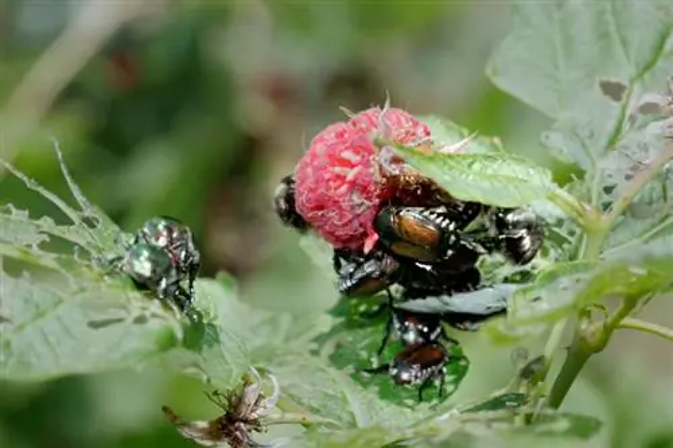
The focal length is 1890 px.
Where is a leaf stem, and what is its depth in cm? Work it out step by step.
Location: (587, 349)
Opposite edges: (548, 404), (627, 297)
Apparent span = √((627 − 548)² + (404 − 297)²) = 133 px
True span ≈ 1.5 cm
Depth = focal length × true span ÷ apparent span = 1890 × 1.5 ÷ 133 = 21.3 cm
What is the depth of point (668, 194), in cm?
23.6
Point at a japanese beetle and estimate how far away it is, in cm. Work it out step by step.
Location: (421, 232)
Opposite edges: (374, 229), (475, 246)
Apparent span = √((475 − 374)² + (246 − 229)²) = 102 px
True span ≈ 1.2 cm
Depth = focal length × true span ÷ apparent span = 1890 × 1.2 ÷ 102 = 22.2 cm
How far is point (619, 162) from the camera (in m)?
0.243
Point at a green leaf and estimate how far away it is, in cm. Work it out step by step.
Location: (483, 176)
Opposite edges: (393, 150), (553, 189)
Apparent span = √((553 − 393)² + (189 − 150)²) = 165 px
True span ≈ 1.9 cm
Depth = focal length × true span ÷ apparent span = 1890 × 1.9 ÷ 165 = 21.8 cm
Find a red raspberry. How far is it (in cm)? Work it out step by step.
Location: (349, 175)
Opposite edges: (318, 234), (386, 109)
Apparent span = √((386 − 318)² + (234 − 109)²) = 142 px
True span ≈ 1.8 cm
Depth = focal length × true span ÷ apparent span = 1890 × 1.8 ÷ 142 = 24.0 cm
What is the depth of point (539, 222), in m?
0.241
